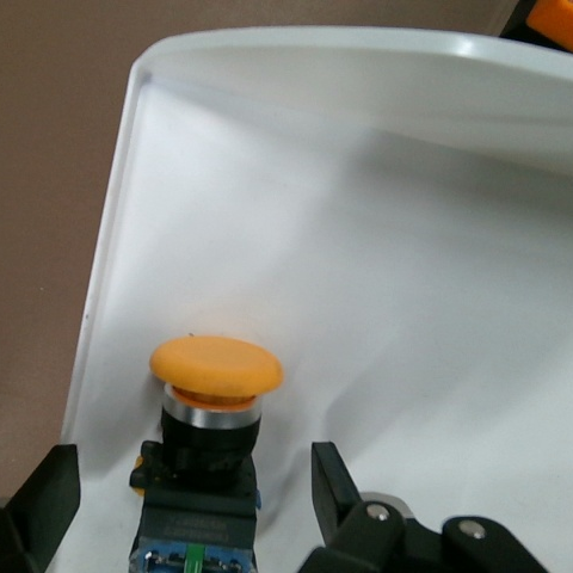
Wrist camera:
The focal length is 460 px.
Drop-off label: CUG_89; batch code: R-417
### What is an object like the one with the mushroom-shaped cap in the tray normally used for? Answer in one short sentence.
It is pressed by hand to operate a machine or electrical circuit.

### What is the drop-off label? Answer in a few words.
CUG_89

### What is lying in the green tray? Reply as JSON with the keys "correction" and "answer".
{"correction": "The tray is white, not green.", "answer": "A push button with a rounded cap"}

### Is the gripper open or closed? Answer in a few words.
It is open.

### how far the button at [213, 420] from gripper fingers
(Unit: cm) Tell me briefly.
Something like 3.6 cm.

